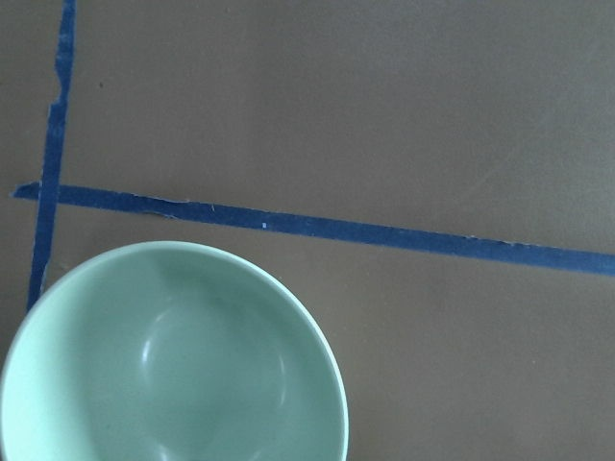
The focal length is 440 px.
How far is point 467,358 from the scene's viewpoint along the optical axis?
215mm

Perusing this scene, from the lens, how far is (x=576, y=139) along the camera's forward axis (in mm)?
210

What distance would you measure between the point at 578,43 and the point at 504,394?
17.1cm

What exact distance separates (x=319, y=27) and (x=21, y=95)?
15.7 cm

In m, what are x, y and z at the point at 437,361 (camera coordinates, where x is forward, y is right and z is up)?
(0.216, 0.063, -0.065)

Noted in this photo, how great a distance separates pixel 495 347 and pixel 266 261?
11.8cm

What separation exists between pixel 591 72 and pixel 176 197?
0.685 ft

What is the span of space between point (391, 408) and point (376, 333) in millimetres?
38

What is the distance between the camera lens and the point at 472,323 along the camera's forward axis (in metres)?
0.21

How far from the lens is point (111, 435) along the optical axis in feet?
0.69

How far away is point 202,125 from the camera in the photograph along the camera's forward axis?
0.22 metres

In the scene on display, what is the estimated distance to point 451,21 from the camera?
0.698ft

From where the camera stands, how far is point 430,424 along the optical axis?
0.22 m

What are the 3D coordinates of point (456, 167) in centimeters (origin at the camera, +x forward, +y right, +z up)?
(21.4, 7.1, 3.0)

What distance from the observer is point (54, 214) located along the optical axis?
228 mm

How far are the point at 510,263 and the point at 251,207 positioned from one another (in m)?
0.13

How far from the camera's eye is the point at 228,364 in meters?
0.22

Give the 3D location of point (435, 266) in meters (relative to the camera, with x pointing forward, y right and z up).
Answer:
(0.215, 0.062, -0.018)

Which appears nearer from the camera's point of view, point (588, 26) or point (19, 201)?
point (588, 26)
